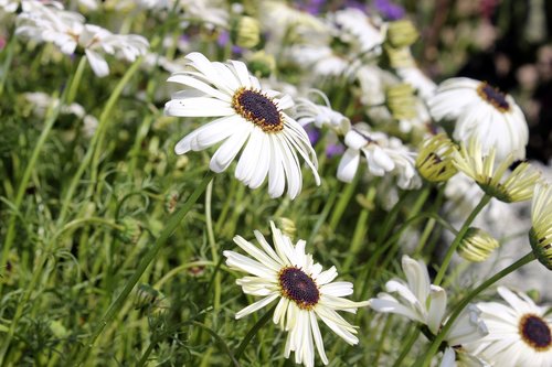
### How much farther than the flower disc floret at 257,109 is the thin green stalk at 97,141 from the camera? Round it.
5 in

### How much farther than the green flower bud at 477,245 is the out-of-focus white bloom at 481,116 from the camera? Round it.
4 in

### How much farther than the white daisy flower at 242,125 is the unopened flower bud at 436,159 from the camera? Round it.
3 in

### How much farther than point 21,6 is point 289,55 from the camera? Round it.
9 in

